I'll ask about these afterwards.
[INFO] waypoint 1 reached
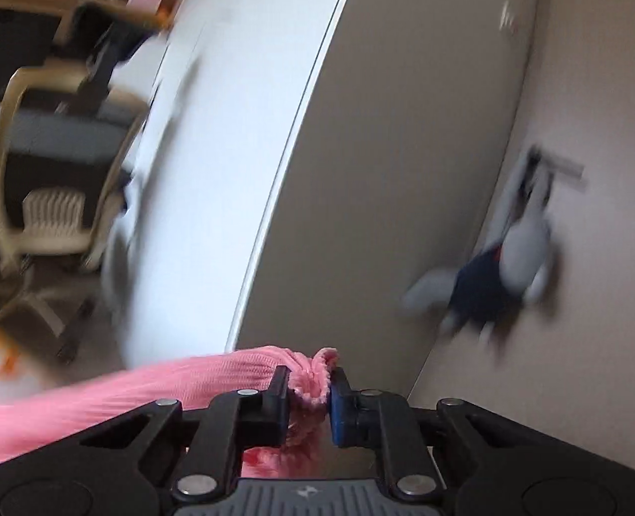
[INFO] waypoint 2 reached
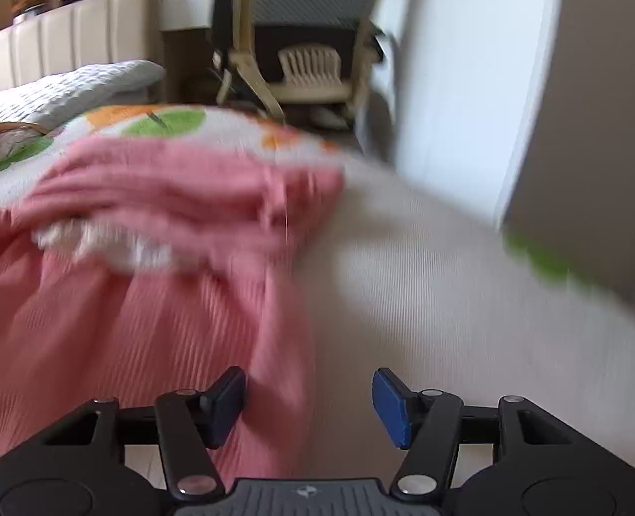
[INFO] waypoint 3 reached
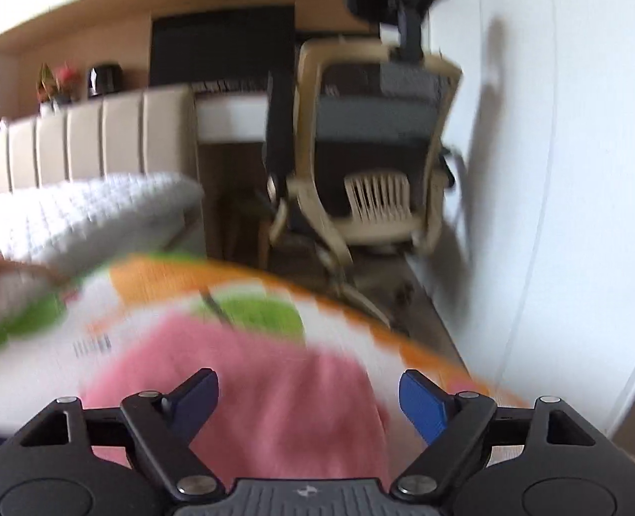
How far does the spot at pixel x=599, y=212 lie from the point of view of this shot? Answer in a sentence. The camera is 496 mm from the spot at pixel x=599, y=212.
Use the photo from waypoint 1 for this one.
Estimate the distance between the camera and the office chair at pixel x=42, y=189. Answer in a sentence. It's about 831 mm away.
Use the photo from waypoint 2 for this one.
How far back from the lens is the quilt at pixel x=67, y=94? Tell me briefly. Roughly 769 mm.
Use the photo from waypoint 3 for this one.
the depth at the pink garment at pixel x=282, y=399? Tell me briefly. Depth: 173 mm.
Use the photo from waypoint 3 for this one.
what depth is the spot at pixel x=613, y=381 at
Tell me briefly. About 434 mm.
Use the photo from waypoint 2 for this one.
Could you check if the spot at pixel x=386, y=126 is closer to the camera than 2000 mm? Yep.
